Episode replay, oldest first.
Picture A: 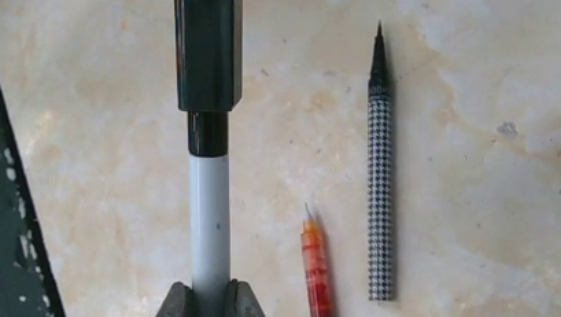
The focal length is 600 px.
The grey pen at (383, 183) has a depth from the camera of 24.9 cm.
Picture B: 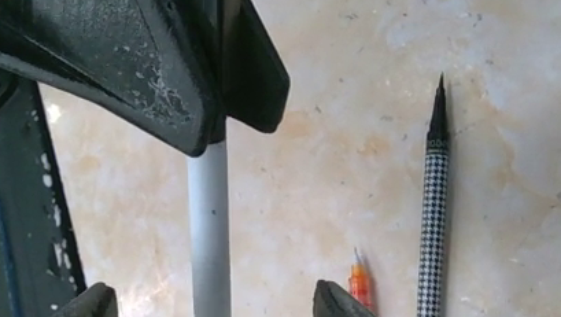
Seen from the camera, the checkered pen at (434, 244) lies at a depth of 25.1 cm.
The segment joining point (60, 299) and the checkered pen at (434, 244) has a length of 25.7 cm.
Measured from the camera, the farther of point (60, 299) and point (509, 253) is point (60, 299).
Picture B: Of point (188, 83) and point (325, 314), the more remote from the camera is point (325, 314).
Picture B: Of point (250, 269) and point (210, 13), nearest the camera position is point (210, 13).
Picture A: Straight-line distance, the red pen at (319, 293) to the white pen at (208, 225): 13.4 cm.
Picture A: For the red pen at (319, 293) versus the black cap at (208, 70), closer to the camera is the black cap.
